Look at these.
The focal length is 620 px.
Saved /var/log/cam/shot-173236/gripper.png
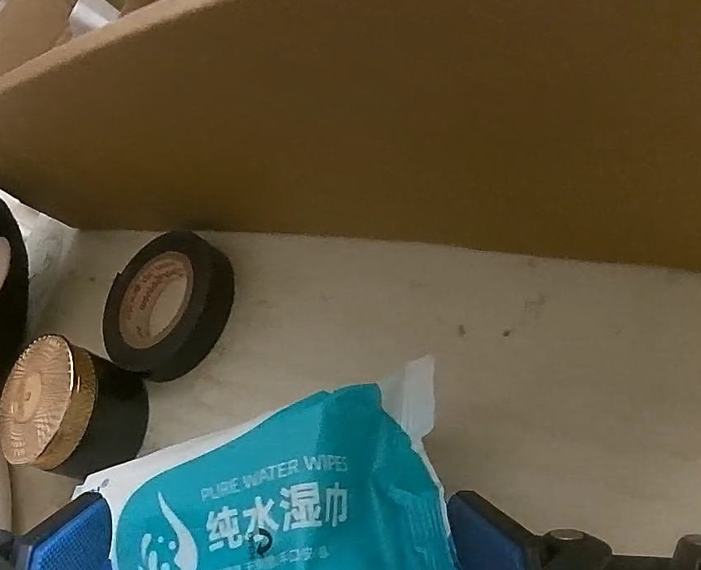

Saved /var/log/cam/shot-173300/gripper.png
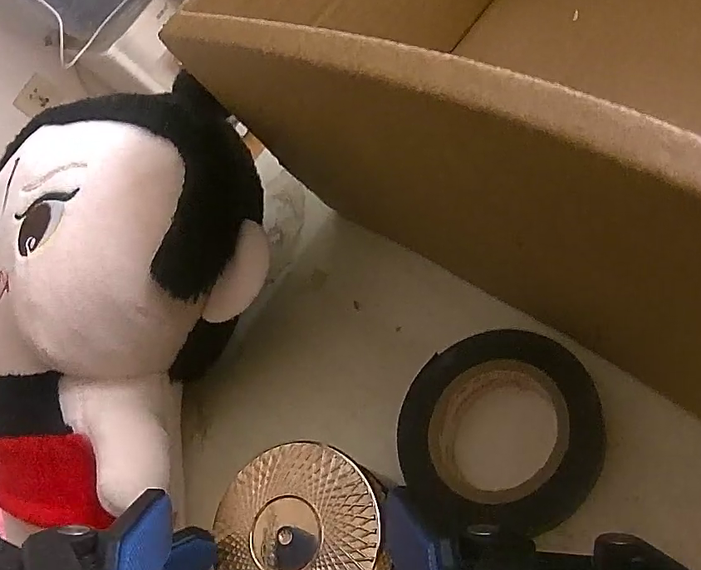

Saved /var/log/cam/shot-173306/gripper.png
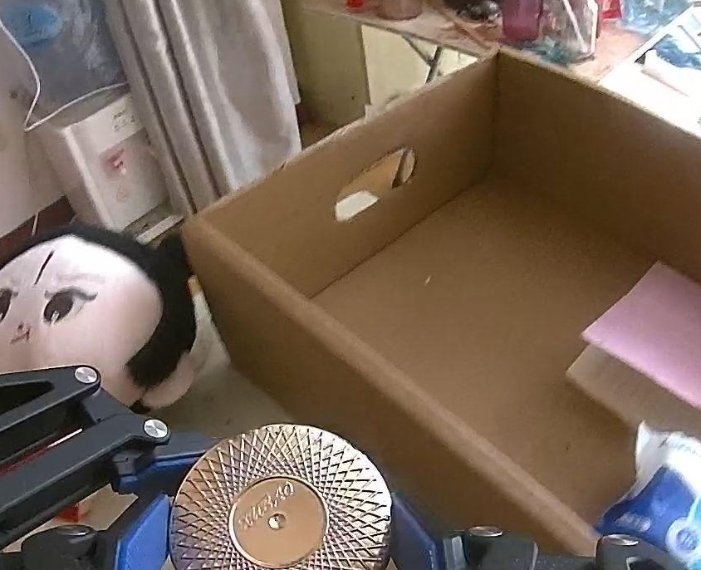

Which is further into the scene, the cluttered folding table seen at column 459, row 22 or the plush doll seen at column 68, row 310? the cluttered folding table
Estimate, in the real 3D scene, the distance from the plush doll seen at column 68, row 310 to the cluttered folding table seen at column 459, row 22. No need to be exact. 86cm
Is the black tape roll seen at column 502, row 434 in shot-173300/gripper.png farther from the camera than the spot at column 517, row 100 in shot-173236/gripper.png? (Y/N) Y
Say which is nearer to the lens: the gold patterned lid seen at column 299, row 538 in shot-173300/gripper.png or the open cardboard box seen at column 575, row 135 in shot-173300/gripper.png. the open cardboard box
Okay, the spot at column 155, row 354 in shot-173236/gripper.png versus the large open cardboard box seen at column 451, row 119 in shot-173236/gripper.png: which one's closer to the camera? the large open cardboard box seen at column 451, row 119 in shot-173236/gripper.png
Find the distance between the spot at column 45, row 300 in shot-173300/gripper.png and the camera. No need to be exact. 19cm
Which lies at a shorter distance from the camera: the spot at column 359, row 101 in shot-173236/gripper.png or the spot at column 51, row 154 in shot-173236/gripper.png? the spot at column 359, row 101 in shot-173236/gripper.png
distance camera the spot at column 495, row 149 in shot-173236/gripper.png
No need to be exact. 15cm
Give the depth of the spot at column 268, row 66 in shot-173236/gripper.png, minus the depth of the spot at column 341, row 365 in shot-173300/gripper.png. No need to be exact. -9cm
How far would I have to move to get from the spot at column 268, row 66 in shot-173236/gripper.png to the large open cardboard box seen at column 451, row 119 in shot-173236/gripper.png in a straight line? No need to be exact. 4cm
